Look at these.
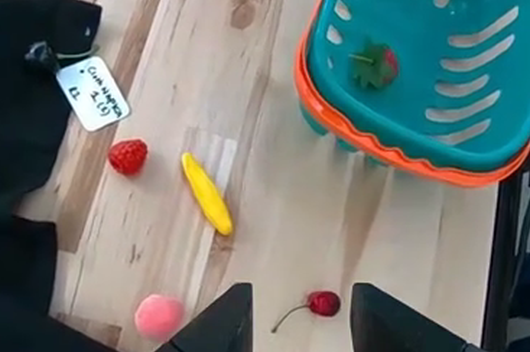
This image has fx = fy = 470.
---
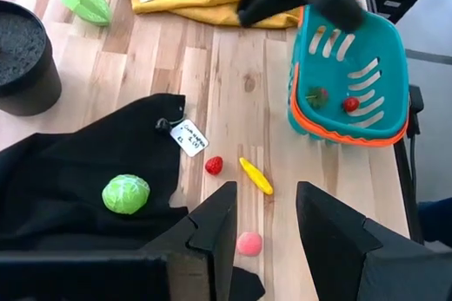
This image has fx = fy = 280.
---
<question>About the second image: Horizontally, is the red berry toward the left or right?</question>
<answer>right</answer>
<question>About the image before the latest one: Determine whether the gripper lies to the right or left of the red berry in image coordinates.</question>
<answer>right</answer>
